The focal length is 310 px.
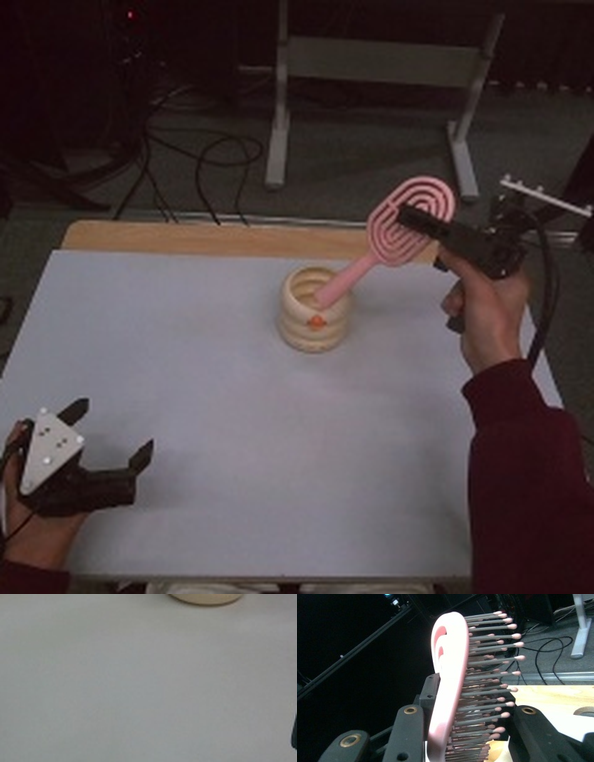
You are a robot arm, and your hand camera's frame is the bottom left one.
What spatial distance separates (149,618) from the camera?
336mm

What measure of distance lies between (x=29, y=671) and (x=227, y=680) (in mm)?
169

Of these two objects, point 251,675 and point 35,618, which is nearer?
point 251,675

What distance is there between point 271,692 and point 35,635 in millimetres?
226

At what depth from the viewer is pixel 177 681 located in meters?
0.256

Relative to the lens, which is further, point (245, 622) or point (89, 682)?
point (245, 622)

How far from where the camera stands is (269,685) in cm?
25.6

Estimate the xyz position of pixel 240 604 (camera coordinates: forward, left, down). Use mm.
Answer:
(366, -105, -86)

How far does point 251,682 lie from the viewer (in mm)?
258

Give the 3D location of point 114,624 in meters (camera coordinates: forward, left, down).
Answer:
(0.325, 0.038, -0.058)

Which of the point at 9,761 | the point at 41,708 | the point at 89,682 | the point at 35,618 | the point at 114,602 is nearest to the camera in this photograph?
the point at 9,761

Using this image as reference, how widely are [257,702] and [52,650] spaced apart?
18.5 centimetres

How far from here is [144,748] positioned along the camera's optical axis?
7.98 inches

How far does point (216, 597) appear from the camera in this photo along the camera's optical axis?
34.7 cm

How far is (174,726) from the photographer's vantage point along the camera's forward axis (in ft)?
0.718

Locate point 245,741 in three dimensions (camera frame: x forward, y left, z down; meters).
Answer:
(0.211, -0.064, 0.043)

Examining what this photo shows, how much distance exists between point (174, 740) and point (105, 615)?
0.184 meters

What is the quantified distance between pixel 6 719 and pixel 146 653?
135 mm

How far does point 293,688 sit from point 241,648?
63 millimetres

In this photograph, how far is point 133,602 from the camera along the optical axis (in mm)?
365

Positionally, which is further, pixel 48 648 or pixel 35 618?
pixel 35 618

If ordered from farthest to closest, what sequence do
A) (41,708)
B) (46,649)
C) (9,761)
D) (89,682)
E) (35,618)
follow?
(35,618) → (46,649) → (89,682) → (41,708) → (9,761)

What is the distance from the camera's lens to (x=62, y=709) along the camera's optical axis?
0.226 metres
